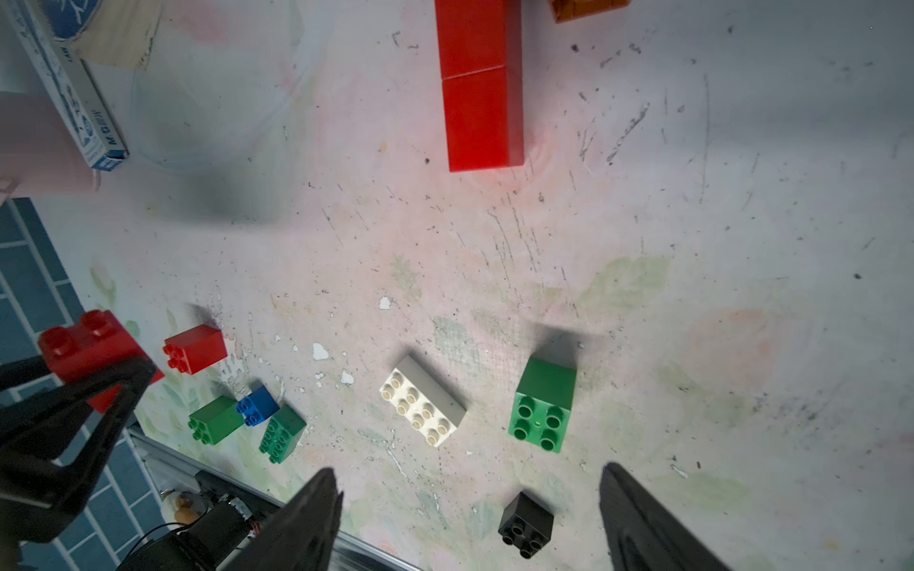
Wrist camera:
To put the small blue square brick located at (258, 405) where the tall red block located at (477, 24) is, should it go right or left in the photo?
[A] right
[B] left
A
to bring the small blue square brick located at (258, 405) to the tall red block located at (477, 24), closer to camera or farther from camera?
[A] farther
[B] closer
B
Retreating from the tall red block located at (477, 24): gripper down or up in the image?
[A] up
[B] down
B
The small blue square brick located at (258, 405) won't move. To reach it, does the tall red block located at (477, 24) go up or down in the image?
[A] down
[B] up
A
